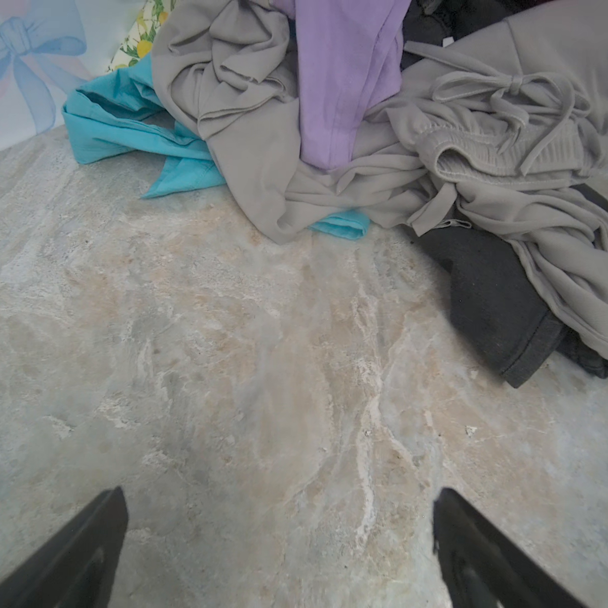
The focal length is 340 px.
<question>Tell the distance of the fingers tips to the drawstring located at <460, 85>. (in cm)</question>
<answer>My estimate: 34.5 cm.</answer>
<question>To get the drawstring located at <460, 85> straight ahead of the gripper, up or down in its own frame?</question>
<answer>Shift up.</answer>
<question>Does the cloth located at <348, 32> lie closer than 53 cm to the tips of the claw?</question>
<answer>Yes.</answer>
